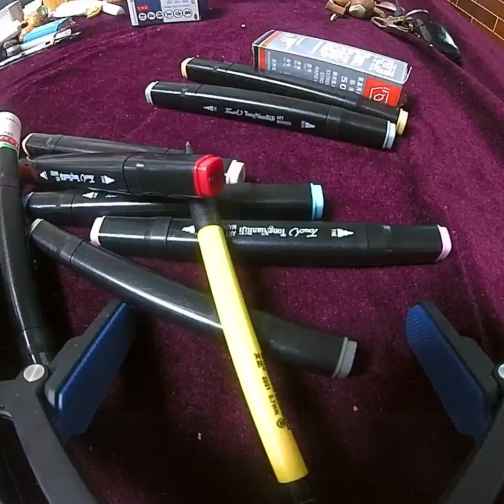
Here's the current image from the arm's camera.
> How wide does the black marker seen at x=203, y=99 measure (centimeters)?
Approximately 1.7 cm.
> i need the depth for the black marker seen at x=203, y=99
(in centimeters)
It's roughly 17.0 cm from the lens.
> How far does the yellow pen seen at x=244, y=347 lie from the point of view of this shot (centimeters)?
Close to 8.4 cm.
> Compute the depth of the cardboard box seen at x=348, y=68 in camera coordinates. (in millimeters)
It's roughly 164 mm from the lens.
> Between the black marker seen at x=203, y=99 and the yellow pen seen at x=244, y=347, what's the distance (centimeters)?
Just about 13.5 cm.
